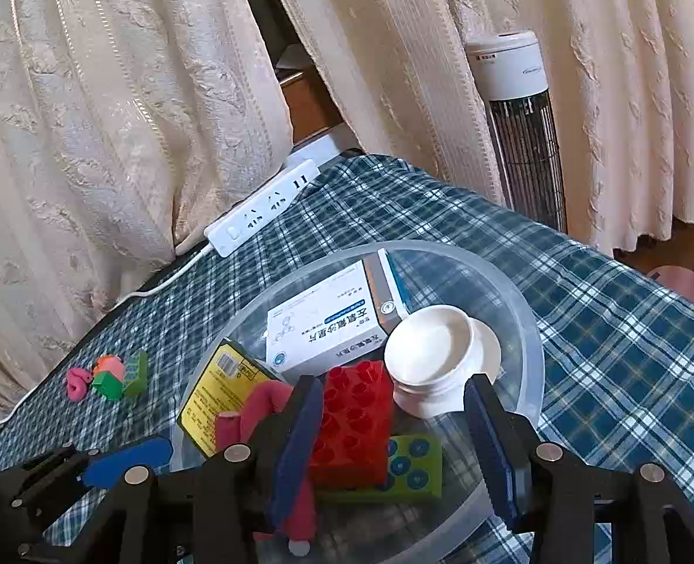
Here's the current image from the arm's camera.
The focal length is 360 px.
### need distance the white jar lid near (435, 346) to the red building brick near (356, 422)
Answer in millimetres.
65 millimetres

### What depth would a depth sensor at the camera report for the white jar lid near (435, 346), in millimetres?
188 millimetres

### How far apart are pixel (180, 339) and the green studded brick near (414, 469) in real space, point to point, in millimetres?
311 millimetres

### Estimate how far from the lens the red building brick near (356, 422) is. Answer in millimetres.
147 millimetres

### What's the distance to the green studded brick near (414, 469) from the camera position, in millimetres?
140 millimetres

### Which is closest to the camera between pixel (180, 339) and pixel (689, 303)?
Pixel (689, 303)

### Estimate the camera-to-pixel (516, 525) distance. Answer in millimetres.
58 millimetres

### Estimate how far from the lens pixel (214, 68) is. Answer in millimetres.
350 millimetres

